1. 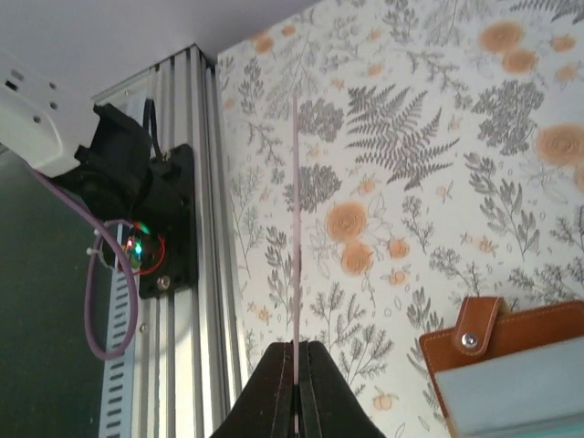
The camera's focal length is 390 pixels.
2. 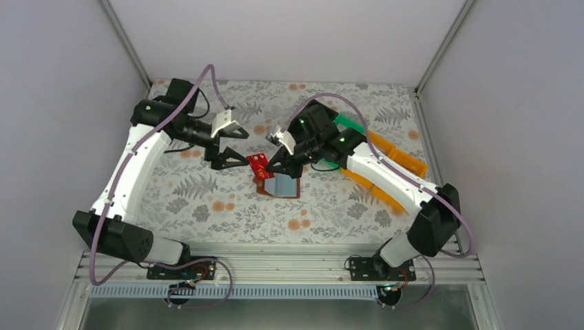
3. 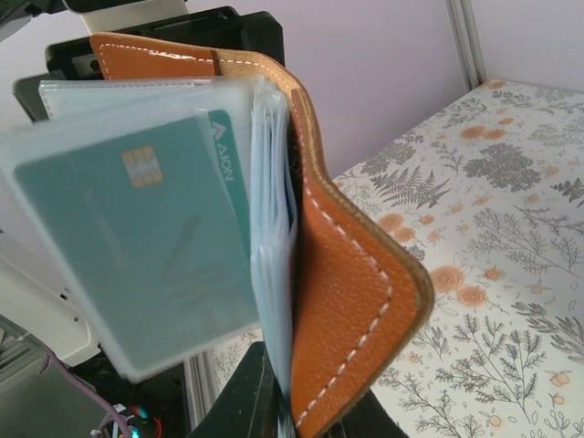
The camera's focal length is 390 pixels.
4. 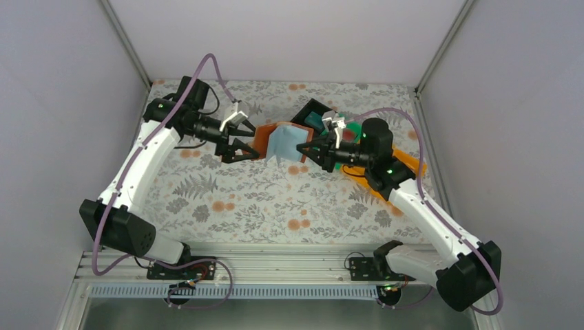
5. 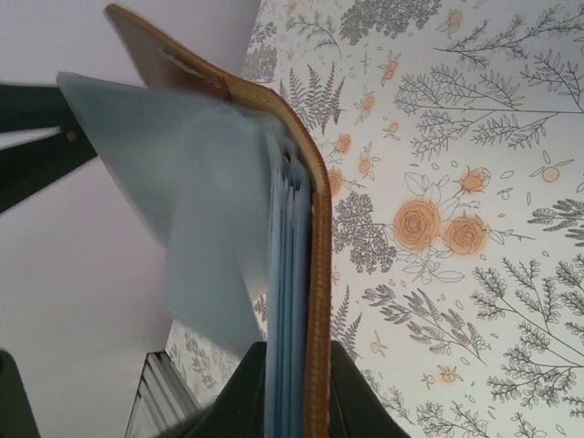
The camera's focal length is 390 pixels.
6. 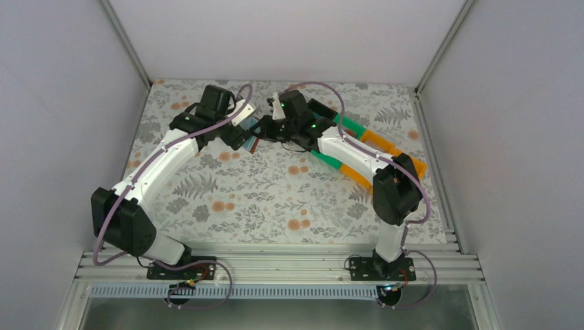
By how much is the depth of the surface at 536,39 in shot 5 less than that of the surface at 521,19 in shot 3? 39.0 cm
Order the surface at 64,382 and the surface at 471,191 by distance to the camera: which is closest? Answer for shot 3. The surface at 471,191
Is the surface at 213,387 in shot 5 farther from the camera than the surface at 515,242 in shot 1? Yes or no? Yes
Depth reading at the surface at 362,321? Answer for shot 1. Approx. 32.9 cm
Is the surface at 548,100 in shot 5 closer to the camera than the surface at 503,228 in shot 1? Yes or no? Yes
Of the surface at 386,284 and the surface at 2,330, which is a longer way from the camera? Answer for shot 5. The surface at 2,330
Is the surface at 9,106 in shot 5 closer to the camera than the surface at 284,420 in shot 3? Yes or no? No
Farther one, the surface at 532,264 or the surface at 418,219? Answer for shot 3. The surface at 418,219
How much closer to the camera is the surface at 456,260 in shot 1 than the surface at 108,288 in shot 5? 26.1 cm
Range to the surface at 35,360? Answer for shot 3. Approx. 77.2 cm
